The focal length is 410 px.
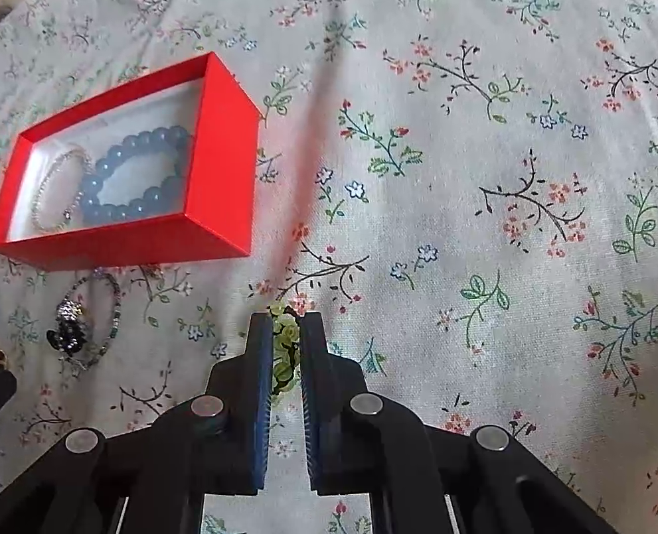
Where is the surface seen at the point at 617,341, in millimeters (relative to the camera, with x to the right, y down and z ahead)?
(127, 36, 145)

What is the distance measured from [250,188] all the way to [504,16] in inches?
7.45

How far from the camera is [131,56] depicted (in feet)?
0.977

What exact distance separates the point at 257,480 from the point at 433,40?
9.40 inches

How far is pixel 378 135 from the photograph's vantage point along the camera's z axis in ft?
0.675

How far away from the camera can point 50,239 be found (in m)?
0.184

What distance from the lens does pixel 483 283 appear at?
0.561 ft

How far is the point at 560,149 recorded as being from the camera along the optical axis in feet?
0.576

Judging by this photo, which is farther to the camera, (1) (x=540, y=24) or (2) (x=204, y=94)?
(1) (x=540, y=24)

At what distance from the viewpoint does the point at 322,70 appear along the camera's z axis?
22.7 centimetres

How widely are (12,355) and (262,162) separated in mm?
247

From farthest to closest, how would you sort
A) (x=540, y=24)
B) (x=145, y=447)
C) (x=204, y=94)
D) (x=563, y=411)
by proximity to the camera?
(x=540, y=24), (x=204, y=94), (x=563, y=411), (x=145, y=447)

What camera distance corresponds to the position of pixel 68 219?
8.22 inches

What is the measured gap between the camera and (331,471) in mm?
71

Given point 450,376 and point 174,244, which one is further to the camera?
point 174,244

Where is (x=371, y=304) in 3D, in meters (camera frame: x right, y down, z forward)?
(0.019, 0.017, 0.184)

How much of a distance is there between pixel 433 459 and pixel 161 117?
0.209 m

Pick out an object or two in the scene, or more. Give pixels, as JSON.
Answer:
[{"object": "green bead bracelet", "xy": [283, 351]}]
